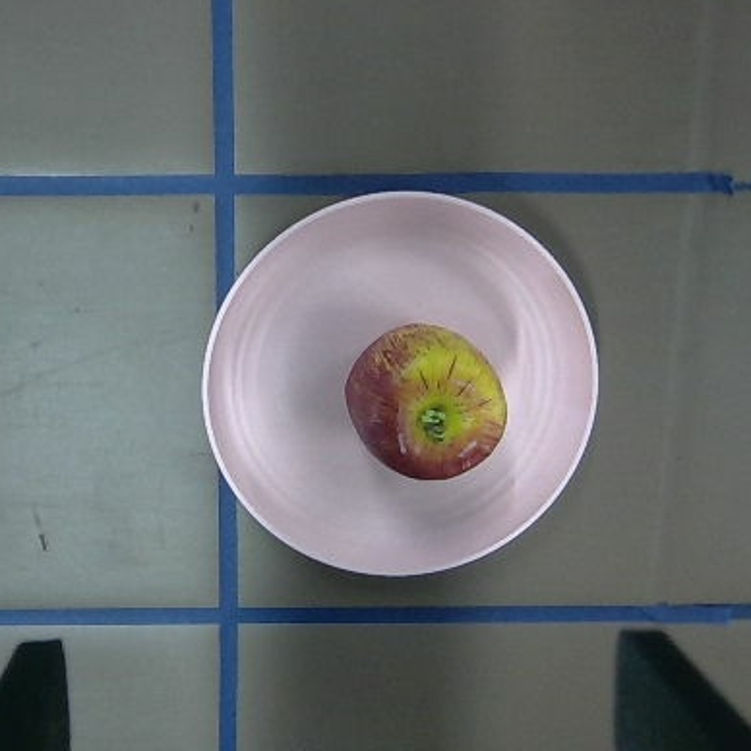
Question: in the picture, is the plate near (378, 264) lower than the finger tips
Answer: No.

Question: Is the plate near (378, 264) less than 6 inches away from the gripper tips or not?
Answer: no

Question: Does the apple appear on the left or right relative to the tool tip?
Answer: Right, no doubt.

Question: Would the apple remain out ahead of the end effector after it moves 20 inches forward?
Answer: no

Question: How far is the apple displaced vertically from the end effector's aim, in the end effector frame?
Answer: Roughly 0.2 inches up.

